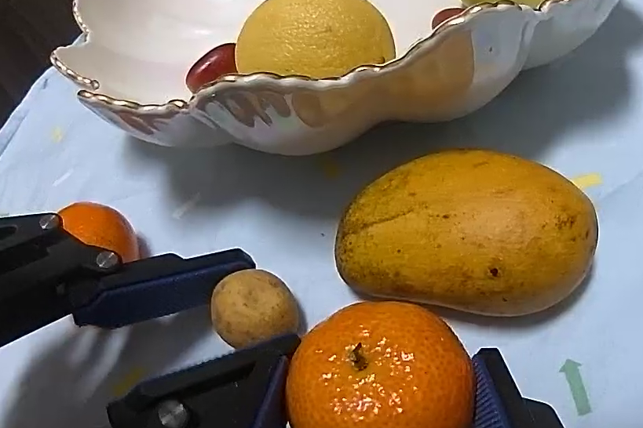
Suppose the wrist-camera picture is spun 180 degrees. Of the mango or the small orange near <378, 389>, which ends up closer to the image's bottom?
Answer: the mango
Viewing this photo on a small screen that starts at the top and scrolls down, which of the mango or the small orange near <378, 389> comes into view first?
Answer: the mango
